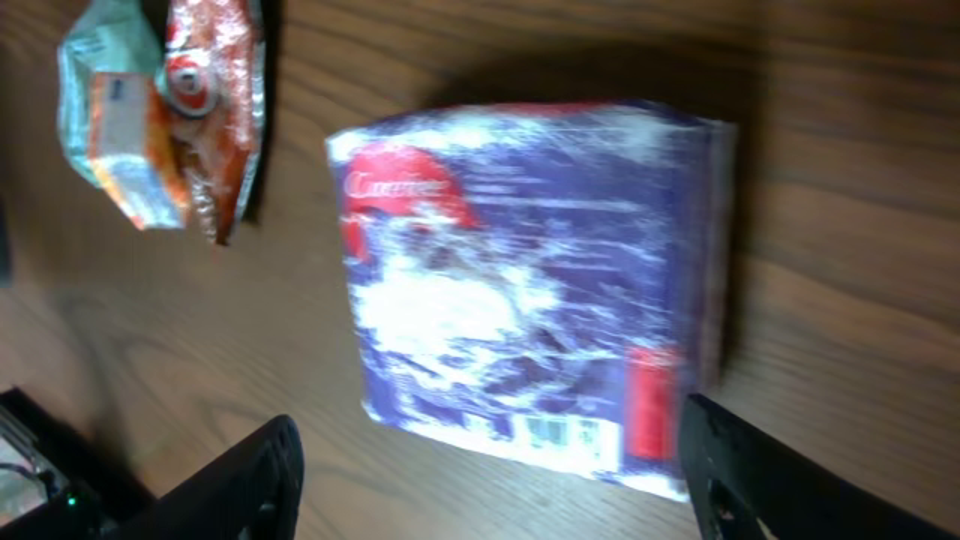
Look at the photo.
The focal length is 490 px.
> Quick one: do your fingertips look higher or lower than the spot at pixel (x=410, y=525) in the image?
higher
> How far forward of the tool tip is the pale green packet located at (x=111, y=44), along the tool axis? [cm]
19.8
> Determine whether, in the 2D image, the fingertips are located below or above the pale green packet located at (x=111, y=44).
below
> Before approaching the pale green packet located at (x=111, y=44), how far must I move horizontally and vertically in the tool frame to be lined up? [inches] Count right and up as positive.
-7.4, 2.9
